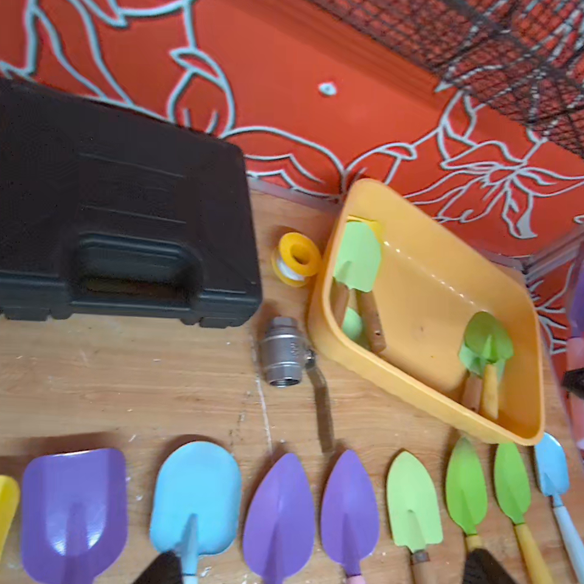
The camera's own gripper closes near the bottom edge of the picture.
- Which side would I find the purple round-bladed shovel @ <282, 519> on relative to my fingers, left or right?
- left
- How far forward must the end effector still travel before its fingertips draw even with the purple round-bladed shovel @ <282, 519>? No need to be exact. Don't use digits.
- two hundred thirteen millimetres
